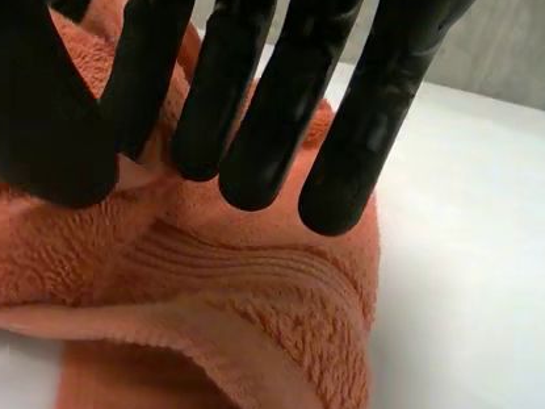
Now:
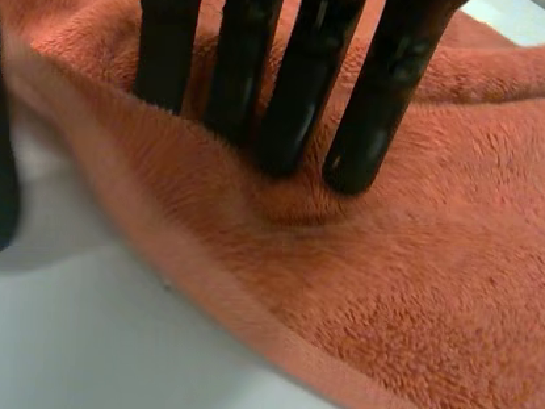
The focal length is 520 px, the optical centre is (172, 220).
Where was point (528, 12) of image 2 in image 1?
[489, 107]
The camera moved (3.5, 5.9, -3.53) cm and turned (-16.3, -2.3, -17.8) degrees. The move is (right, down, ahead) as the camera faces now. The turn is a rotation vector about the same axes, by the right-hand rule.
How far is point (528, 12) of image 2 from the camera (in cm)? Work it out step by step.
Match in image 1: (489, 107)
Lens distortion: small
With the camera's turn undone = (489, 107) rotated by (16.3, 2.3, 17.8) degrees = (592, 58)
Disparity in x = 592 - 528 = 64 px
Pixels from centre = 592 - 172 = 420 px
Depth = (focal length * move right - pixels from centre * move ahead) / disparity = (520 * 3.5 - 420 * (-3.53)) / 64 = (1820 - (-1482.6)) / 64 = 3302.6 / 64 = 51.6 cm
